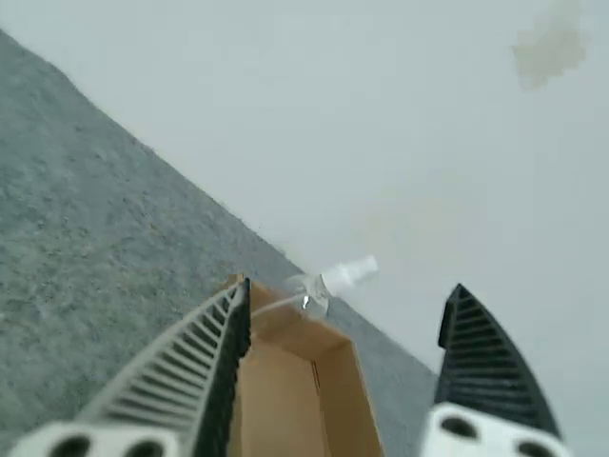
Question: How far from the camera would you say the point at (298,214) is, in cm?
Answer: 54.1 centimeters

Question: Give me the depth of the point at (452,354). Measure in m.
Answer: 0.092 meters

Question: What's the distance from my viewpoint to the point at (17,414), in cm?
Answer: 22.1 centimeters

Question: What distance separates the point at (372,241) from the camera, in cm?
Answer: 56.2 centimeters

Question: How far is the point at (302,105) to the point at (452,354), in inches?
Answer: 15.9 inches

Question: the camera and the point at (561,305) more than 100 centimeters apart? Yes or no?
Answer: no

